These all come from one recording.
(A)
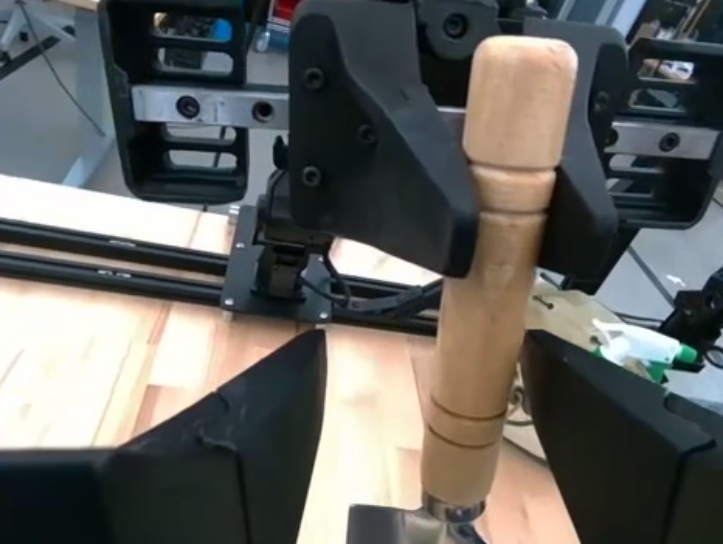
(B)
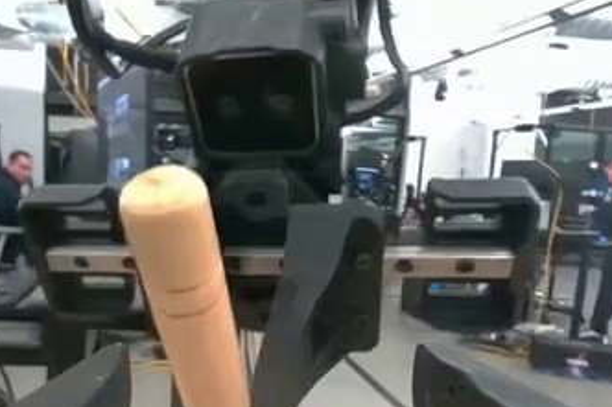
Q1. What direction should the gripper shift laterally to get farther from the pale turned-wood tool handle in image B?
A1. Right

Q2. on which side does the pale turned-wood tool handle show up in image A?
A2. Right

